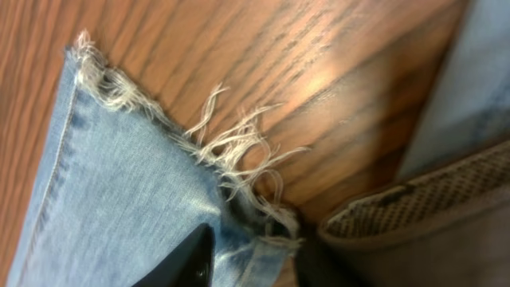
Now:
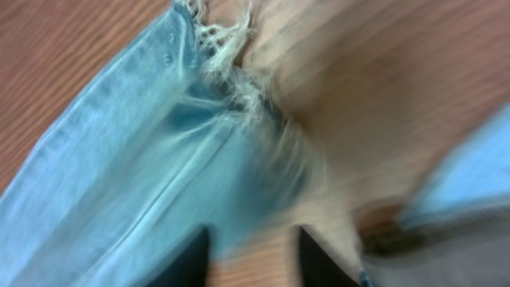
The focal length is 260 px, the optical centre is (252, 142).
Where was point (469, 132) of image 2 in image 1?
out of view
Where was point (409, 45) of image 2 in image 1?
out of view
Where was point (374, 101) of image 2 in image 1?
out of view
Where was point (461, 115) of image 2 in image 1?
out of view
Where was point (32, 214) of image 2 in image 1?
out of view
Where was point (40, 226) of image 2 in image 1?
out of view
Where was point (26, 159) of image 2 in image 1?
out of view
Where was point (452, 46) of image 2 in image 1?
out of view
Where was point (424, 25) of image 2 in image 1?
out of view
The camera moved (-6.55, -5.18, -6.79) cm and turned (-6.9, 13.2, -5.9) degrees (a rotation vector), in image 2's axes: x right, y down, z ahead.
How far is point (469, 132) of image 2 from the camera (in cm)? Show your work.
Match in image 1: out of view, so can't triangulate
Depth by eye ≈ 12.5 cm
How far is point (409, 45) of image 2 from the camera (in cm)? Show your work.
Match in image 1: out of view, so can't triangulate
Depth by eye ≈ 11.7 cm
